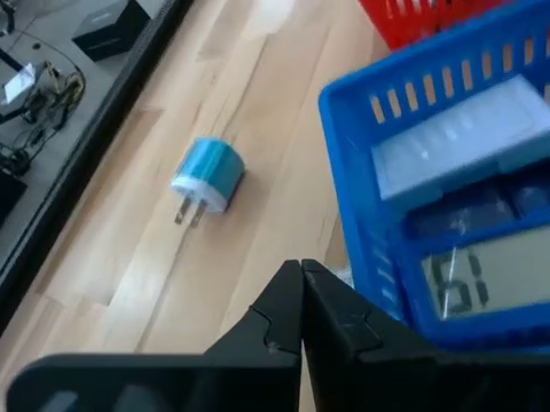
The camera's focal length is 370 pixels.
**Looking at this photo, would you say the spot at pixel column 18, row 168 is nearer to the camera than the blue plug near column 206, row 177? Answer yes or no.**
No

**The spot at pixel column 237, row 148 further away than the spot at pixel column 376, row 76? Answer yes or no.**
Yes

**At what distance from the camera does the spot at pixel column 61, row 32 appear?**
Around 335.7 cm

**Tell me which of the spot at pixel column 466, row 29 and the spot at pixel column 37, row 97 sits nearer to the lens.**
The spot at pixel column 466, row 29

